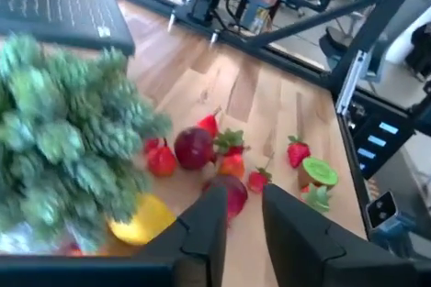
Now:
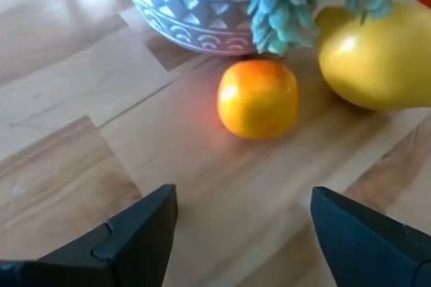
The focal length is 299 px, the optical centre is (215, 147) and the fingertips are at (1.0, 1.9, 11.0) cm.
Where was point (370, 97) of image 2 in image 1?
[137, 241]
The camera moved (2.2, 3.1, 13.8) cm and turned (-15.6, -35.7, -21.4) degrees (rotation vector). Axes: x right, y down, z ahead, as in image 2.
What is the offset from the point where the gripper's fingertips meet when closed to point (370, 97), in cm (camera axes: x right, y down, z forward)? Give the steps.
Match in image 1: (137, 241)
Lens distortion: small
Corrected for the turn = (137, 241) rotated by (15.6, 35.7, 21.4) degrees = (313, 158)
Shift in y = 158 - 97 = 61 px
Pixels from centre = 158 - 147 = 11 px
Depth = (focal length × move down - pixels from centre × move ahead) / shift = (299 × 3.1 - 11 × 13.8) / 61 = (926.9 - 151.8) / 61 = 775.1 / 61 = 12.7 cm
Right of the camera = (x - centre x) × depth / focal length = (370 - 215) × 12.7 / 299 = 6.6 cm
Down from the camera = (y - centre y) × depth / focal length = (97 - 147) × 12.7 / 299 = -2.1 cm
Offset = (right, down, depth) - fingertips = (6.6, -2.1, 12.7) - (1.0, 1.9, 11.0) = (5.6, -4.0, 1.7) cm
Between the fingers? no
